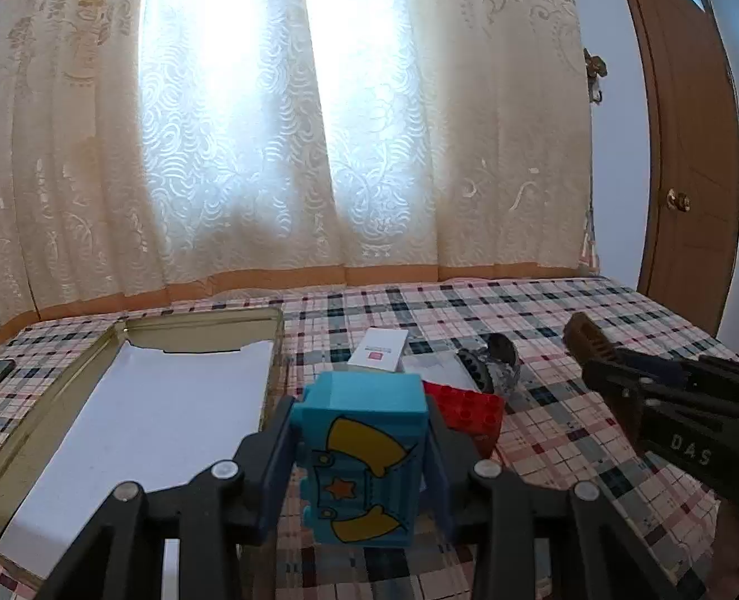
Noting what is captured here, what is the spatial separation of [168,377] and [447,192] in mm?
447

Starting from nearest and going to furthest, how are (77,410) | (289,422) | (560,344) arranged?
(289,422)
(77,410)
(560,344)

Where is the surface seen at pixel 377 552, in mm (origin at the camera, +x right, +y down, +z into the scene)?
(5, 132, 143)

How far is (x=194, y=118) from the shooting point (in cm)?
39.2

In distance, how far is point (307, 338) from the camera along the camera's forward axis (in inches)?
14.77

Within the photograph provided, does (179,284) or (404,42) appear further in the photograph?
(179,284)

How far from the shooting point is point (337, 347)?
1.168ft

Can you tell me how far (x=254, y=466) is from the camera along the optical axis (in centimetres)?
7.6

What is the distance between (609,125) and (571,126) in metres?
0.213

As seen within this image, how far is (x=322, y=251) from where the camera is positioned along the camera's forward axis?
1.624 ft

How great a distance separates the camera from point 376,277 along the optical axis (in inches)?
20.78

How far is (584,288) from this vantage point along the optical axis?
1.725 feet

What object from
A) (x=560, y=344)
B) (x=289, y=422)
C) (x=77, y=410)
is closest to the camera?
(x=289, y=422)

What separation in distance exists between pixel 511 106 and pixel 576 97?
0.506 ft

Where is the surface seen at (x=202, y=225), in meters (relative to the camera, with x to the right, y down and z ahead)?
(-0.247, -0.113, 0.457)

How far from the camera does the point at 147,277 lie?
0.449 meters

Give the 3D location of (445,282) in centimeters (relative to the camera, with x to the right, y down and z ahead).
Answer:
(12.2, -2.8, 53.8)

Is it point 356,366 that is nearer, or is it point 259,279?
point 356,366

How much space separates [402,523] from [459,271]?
483mm

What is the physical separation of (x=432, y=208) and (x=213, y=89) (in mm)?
376

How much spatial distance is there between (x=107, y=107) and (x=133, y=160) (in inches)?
4.02

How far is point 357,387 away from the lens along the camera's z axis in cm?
11.0

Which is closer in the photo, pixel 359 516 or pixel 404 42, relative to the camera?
pixel 359 516
